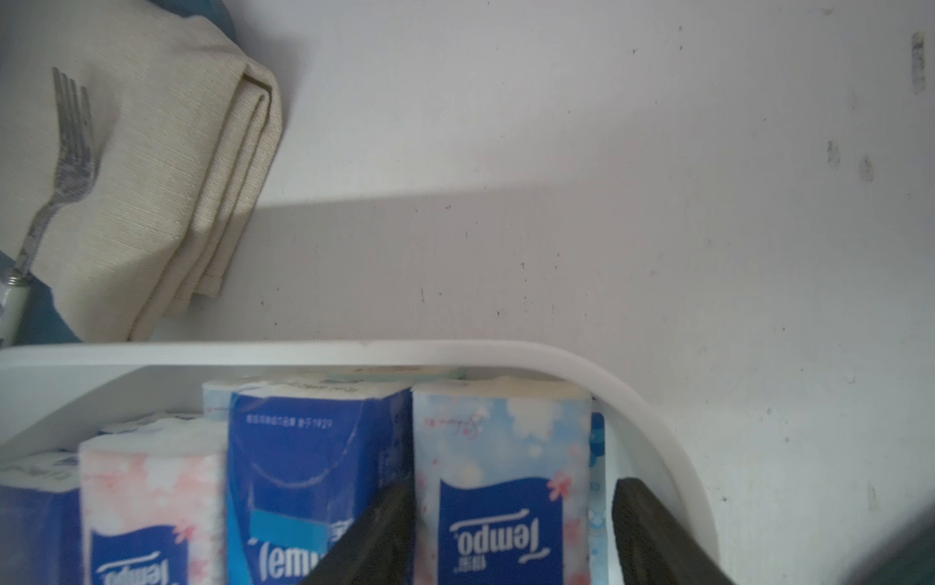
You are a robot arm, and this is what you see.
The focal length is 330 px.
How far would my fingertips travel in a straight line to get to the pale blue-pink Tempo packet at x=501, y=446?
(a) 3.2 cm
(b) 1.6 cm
a
